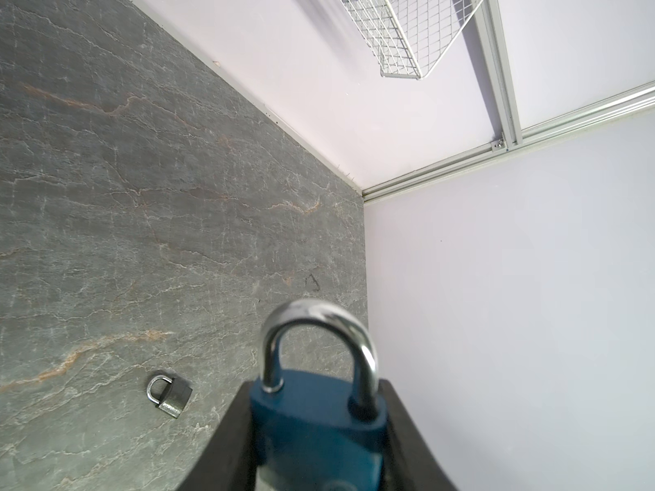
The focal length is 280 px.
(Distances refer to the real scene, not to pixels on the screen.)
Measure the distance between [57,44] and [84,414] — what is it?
37.1cm

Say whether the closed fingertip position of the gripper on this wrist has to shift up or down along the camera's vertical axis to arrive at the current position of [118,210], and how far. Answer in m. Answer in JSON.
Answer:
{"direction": "up", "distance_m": 0.089}

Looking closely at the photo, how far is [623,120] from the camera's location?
1.934 feet

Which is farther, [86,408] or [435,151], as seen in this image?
[435,151]

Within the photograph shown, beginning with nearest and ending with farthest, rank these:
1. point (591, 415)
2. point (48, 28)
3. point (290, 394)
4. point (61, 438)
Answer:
1. point (290, 394)
2. point (61, 438)
3. point (48, 28)
4. point (591, 415)

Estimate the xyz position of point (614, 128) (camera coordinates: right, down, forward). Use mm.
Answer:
(581, -224, 595)

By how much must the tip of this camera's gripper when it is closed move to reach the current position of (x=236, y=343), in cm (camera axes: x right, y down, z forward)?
(-12.9, 8.6, 30.8)

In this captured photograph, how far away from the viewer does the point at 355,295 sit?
706 mm

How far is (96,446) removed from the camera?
0.258 m

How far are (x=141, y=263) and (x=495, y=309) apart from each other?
26.72 inches

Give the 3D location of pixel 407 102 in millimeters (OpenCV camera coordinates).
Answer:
(168, -282, 591)

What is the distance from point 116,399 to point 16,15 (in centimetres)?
38.7

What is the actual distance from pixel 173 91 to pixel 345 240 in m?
0.469

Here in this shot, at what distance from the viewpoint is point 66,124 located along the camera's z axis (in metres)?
0.281

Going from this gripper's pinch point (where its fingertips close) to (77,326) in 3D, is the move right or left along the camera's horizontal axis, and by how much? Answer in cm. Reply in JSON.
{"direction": "left", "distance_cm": 24.3}

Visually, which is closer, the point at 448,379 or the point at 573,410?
the point at 573,410

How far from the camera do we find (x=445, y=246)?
0.723m

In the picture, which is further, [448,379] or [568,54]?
[448,379]

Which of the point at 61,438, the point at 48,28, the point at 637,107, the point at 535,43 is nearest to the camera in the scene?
the point at 61,438

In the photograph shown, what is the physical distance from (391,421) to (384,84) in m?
0.593

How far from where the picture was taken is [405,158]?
75.5cm

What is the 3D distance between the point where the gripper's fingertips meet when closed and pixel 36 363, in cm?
29.6

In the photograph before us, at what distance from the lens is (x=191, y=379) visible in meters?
0.343

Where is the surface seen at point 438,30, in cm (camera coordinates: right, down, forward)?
(17.5, -32.0, 44.5)

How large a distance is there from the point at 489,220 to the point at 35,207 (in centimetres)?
79.6

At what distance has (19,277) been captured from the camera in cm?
23.4

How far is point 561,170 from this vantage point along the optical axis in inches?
24.74
